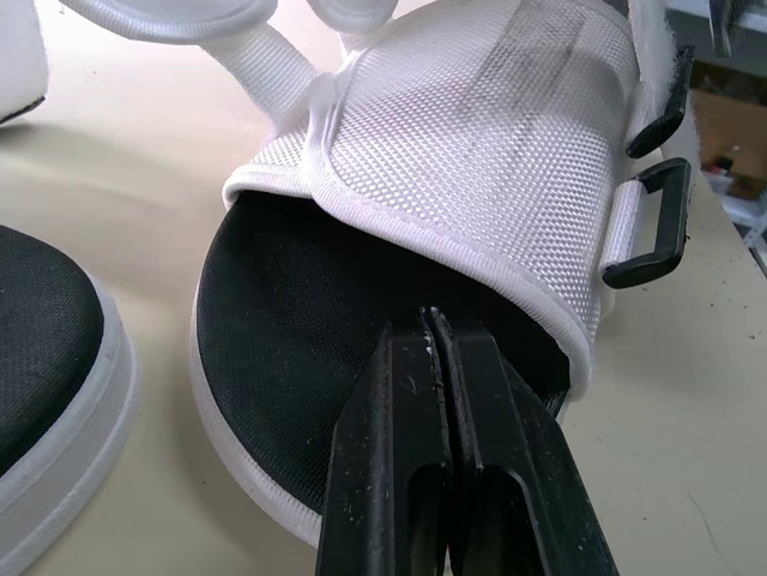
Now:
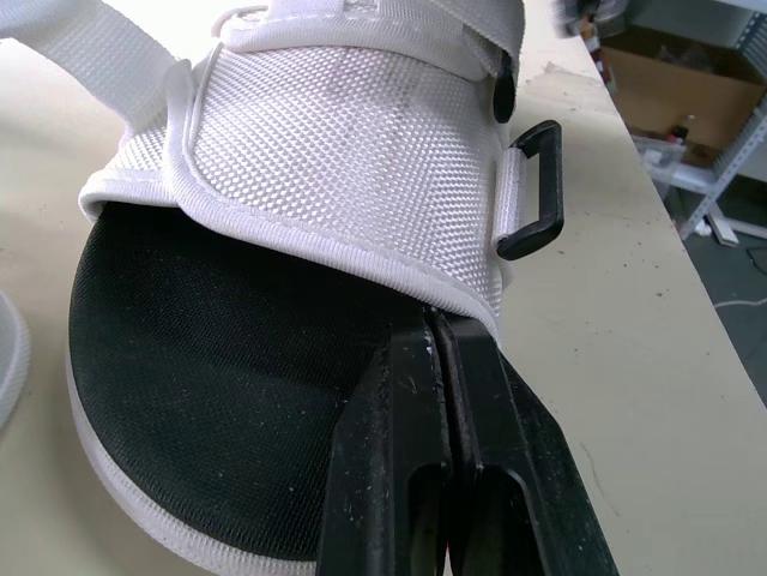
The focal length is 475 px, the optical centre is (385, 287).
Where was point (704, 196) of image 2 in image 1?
[749, 228]
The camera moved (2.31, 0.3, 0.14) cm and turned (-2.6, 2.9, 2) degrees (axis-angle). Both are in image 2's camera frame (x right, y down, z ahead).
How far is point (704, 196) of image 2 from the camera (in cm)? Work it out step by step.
In image 1: (749, 228)
Lens distortion: small
With the camera's turn undone = (749, 228) rotated by (2.6, -2.9, -2) degrees = (712, 197)
Parallax in x = 712 - 704 = 8 px, too small to triangulate
Estimated depth ~ 106.1 cm
